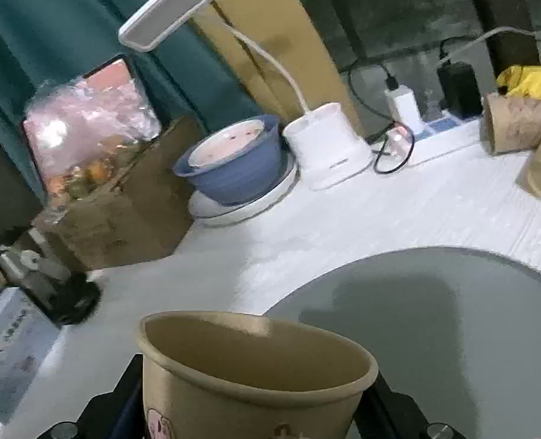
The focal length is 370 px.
- pixel (x=159, y=149) further from lens than the small blue box seen at (x=5, y=356)
Yes or no?
- Yes
- From the camera, how far is the plate seen at (x=246, y=209)?
- It's roughly 48.9 centimeters from the lens.
- How distant is the plate seen at (x=246, y=209) from the small blue box seen at (x=5, y=356)?
- Close to 40.2 centimeters.
- Quick sanity check: the grey round mat seen at (x=523, y=349) more than 30 centimeters out from the camera? Yes or no?
- No
- Give the depth of the cardboard box seen at (x=118, y=218) relative to the camera.
- 48.6 centimeters.
- Please compare pixel (x=421, y=328) and the white desk lamp seen at (x=327, y=152) and say which is nearer to the camera.
- The closer one is pixel (x=421, y=328).
- What's the depth to pixel (x=379, y=218)?
- 38.5 centimeters from the camera.
